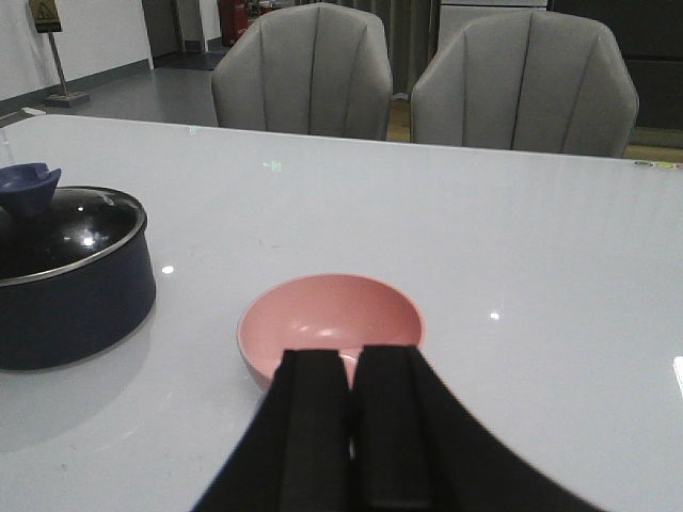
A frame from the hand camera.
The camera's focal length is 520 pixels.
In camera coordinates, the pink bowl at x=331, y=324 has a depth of 436 millimetres.
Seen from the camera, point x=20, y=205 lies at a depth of 423 millimetres.
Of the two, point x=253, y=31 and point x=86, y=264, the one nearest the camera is point x=86, y=264.
